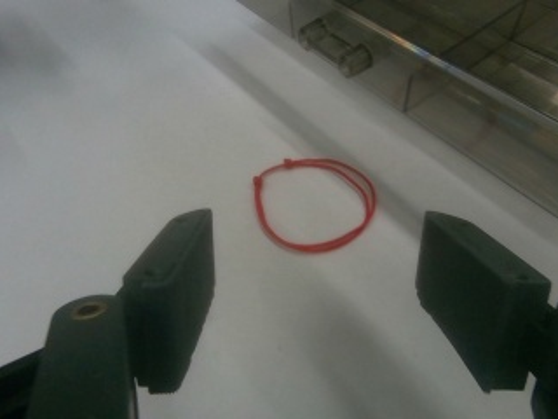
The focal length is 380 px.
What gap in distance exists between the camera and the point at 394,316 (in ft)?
0.465

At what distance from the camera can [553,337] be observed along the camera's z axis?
6.2 centimetres

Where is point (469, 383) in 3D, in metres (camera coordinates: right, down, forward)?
(0.065, 0.059, 0.128)

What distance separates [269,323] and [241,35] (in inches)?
7.56

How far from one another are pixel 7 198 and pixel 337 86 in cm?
18.2

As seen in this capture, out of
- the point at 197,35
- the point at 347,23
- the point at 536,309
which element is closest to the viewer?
the point at 536,309

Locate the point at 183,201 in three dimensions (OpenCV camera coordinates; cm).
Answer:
(-4.5, -0.4, 17.8)

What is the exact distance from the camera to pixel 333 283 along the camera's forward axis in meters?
0.151

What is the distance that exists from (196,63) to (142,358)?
0.691 ft

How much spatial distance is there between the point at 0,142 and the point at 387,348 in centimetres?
22.6

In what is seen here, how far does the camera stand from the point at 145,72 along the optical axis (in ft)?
0.777

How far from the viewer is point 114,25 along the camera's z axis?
27.2 cm

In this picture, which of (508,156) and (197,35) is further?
(197,35)

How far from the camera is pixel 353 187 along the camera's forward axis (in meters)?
0.175

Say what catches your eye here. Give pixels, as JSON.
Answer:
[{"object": "drawer box", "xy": [504, 96]}, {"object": "small clear handle", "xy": [335, 46]}]

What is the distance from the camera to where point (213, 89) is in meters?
0.221

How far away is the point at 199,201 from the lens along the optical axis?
6.99 inches

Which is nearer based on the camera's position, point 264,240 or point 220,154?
point 264,240
